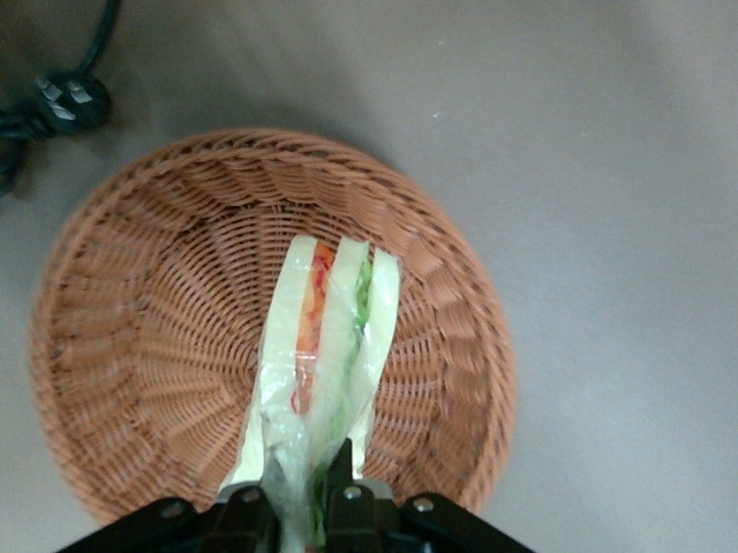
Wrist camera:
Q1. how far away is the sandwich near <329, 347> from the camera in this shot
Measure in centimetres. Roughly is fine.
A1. 15 cm

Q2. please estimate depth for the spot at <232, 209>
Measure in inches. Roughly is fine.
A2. 11 in

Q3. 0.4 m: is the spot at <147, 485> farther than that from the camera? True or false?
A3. false

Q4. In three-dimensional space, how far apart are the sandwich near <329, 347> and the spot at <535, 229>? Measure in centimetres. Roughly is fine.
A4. 18 cm

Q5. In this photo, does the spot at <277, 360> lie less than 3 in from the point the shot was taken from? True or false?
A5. false

